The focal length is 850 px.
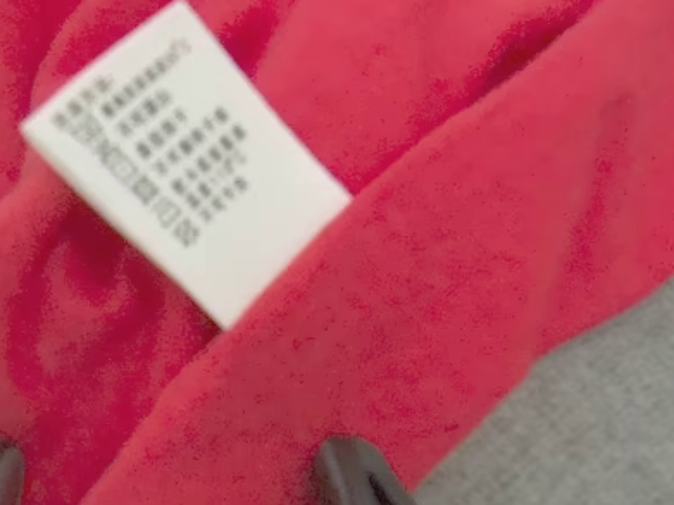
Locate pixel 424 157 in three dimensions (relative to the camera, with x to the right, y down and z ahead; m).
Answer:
(0.011, -0.012, 0.117)

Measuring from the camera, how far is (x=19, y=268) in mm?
96

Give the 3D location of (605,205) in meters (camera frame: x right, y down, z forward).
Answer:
(0.040, -0.006, 0.145)

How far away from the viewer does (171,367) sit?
0.333 ft

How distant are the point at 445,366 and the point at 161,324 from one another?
39 mm

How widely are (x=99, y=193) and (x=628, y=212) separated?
9.1 centimetres

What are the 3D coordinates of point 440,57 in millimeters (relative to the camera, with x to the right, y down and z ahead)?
(15, -29, 141)

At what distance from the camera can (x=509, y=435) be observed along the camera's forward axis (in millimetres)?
126

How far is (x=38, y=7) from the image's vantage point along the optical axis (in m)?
0.118

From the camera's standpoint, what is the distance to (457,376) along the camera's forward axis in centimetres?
11.9

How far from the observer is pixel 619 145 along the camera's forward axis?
14.7 cm

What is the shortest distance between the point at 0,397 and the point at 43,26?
5.4 centimetres

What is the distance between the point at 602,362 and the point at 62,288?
3.34 inches

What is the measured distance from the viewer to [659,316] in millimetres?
151

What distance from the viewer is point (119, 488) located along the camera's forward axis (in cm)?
8.9

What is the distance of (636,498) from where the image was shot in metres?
0.128

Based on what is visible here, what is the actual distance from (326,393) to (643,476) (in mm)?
55
